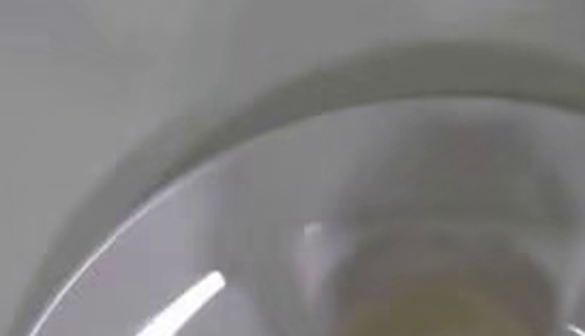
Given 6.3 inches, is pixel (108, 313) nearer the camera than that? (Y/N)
N
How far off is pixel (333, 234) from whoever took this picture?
9.1 inches
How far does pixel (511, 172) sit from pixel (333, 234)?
2.4 inches
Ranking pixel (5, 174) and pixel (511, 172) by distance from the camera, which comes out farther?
pixel (5, 174)
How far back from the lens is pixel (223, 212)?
9.2 inches
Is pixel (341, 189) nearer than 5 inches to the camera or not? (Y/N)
N
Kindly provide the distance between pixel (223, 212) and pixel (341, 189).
1.5 inches
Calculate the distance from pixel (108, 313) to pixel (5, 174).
2.4 inches
